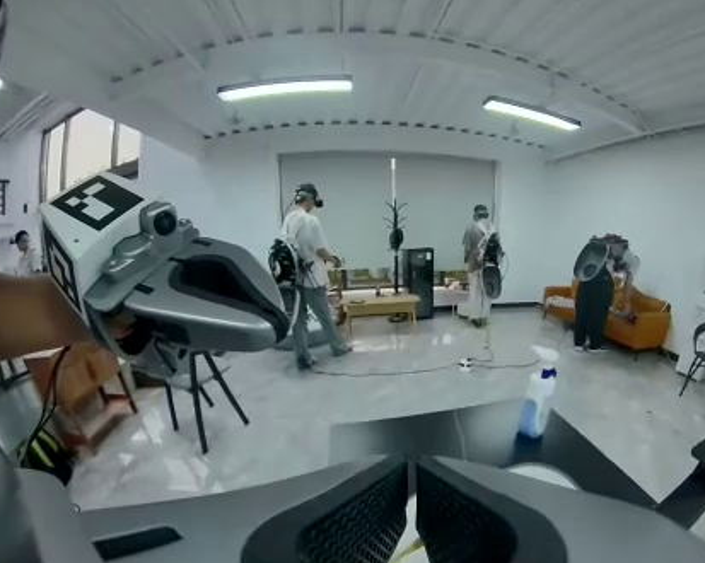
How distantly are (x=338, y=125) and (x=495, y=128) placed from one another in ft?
7.393

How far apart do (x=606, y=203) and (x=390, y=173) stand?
10.485ft

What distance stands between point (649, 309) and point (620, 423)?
6.277 ft

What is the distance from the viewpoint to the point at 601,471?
0.215 m

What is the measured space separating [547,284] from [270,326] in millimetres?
5076

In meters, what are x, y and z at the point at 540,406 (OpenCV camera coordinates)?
(0.304, 0.201, 0.316)

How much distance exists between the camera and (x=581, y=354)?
1933 mm

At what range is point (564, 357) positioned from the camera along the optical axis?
75.83 inches

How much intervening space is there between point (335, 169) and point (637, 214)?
164.72 inches

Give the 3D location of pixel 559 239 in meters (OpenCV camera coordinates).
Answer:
(3.382, -0.845, 3.484)

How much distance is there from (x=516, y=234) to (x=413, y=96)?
268.1 cm

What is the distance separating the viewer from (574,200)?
10.182ft

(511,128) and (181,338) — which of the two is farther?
(511,128)

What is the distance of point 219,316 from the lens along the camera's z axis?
0.147 metres

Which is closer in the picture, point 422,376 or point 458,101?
point 422,376

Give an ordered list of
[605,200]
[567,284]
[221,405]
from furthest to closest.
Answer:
[567,284] → [605,200] → [221,405]

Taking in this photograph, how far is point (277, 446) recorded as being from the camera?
4.358 feet

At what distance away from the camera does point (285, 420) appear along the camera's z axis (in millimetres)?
1576

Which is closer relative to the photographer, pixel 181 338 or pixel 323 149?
pixel 181 338

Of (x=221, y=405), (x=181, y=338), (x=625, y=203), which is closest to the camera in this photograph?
(x=181, y=338)

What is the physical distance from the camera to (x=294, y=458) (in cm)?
122.4

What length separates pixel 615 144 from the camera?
2.231 m

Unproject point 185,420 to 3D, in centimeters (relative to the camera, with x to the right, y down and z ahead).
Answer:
(-127.2, 94.3, 162.4)
